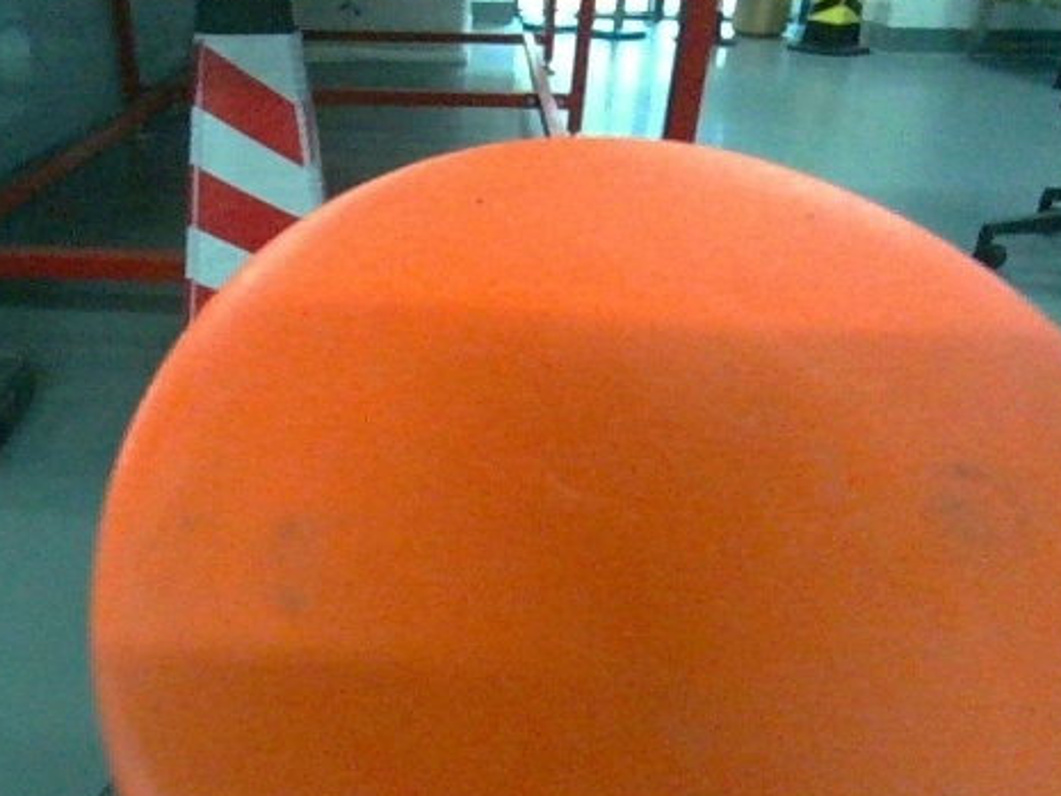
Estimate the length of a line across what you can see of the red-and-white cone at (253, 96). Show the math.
Actual span ≈ 12.5 cm
Edges: (194, 94), (311, 98)
Span in pixels = √((311 − 194)² + (98 − 94)²) = 117 px
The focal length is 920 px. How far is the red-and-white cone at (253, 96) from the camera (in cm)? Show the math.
Distance from the camera = focal length × actual span ÷ span in pixels = 920 × 12.5 ÷ 117 = 98.3 cm
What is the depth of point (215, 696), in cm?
6.7
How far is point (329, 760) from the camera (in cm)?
6.4
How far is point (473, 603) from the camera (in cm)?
6.4
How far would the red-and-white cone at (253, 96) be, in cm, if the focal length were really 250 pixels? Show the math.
Distance from the camera = focal length × actual span ÷ span in pixels = 250 × 12.5 ÷ 117 = 26.7 cm
